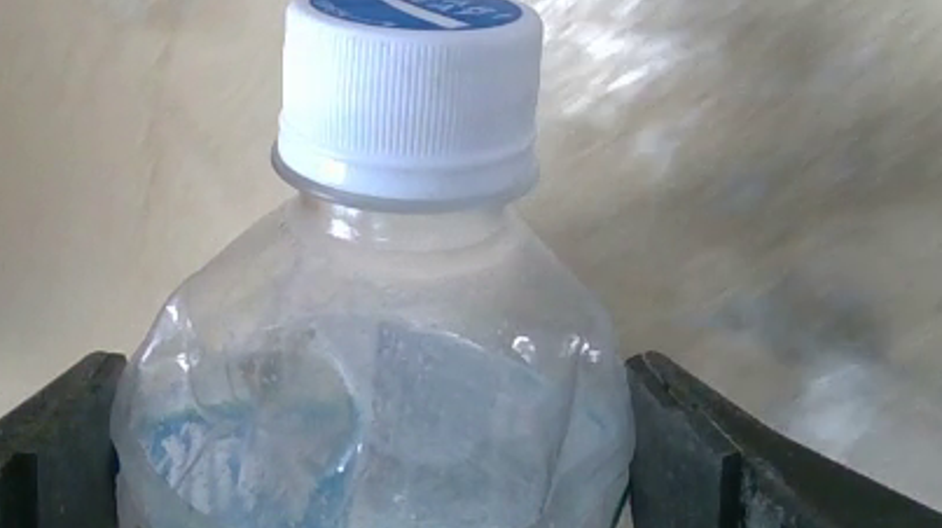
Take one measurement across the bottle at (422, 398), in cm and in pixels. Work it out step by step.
Physical span ≈ 6.5 cm
Edge pixels: (118, 398), (627, 398)
Span in the image = 627 - 118 = 509 px
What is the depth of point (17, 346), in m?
0.30
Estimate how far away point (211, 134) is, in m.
0.22
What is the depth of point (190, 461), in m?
0.12
